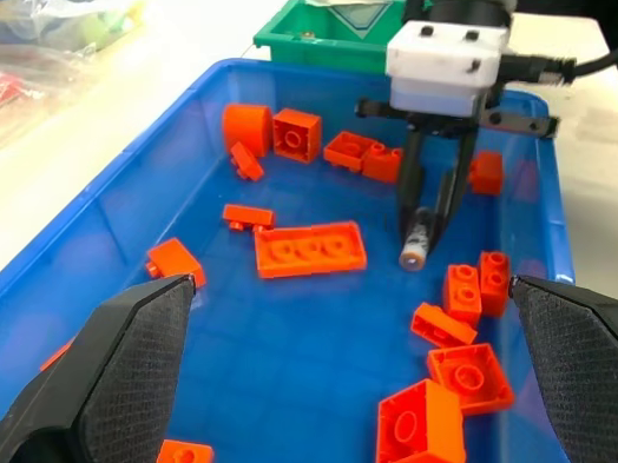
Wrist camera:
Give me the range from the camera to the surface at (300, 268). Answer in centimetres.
about 26.3 cm

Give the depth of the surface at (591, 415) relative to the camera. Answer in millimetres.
about 72 mm

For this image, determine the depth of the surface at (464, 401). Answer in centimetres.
about 19.7 cm

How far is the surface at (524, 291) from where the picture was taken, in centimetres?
about 10.0 cm

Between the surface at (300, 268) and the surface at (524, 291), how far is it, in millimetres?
about 171 mm

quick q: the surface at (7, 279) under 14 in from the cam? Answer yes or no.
yes

